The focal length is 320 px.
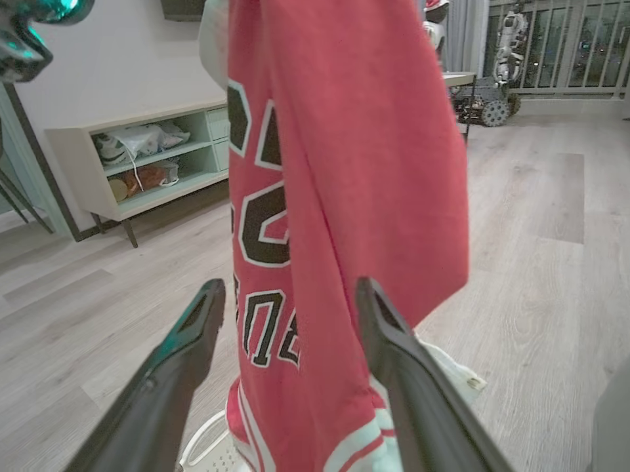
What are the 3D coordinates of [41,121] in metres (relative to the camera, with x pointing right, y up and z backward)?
(-1.148, 0.483, -1.261)

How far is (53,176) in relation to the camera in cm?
134.5

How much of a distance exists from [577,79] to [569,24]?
1.552 ft

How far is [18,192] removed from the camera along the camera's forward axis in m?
1.515

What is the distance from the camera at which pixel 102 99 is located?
1.420m

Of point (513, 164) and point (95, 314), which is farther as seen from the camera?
point (513, 164)

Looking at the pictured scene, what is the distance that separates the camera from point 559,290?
36.02 inches

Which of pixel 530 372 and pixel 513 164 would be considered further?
pixel 513 164

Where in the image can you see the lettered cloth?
(340, 196)

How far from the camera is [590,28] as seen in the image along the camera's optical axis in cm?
286.6

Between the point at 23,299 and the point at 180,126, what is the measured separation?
39.82 inches

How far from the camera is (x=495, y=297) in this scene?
90.4 centimetres

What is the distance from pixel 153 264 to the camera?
1.193 m

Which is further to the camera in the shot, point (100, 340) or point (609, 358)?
point (100, 340)

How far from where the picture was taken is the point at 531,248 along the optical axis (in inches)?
43.71

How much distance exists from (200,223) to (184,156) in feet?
1.496

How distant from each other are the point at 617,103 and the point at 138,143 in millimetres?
3584

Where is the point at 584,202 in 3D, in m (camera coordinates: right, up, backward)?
(1.084, 0.134, -1.391)
